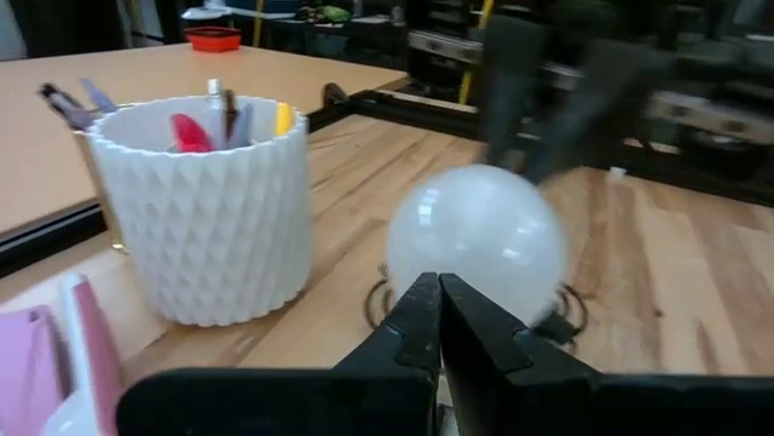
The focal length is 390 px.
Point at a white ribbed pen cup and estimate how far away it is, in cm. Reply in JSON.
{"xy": [211, 207], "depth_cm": 20.6}
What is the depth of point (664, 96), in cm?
16.9
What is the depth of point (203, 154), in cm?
19.3
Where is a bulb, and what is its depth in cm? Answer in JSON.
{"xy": [474, 224], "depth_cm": 12.8}
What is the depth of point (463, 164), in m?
0.521
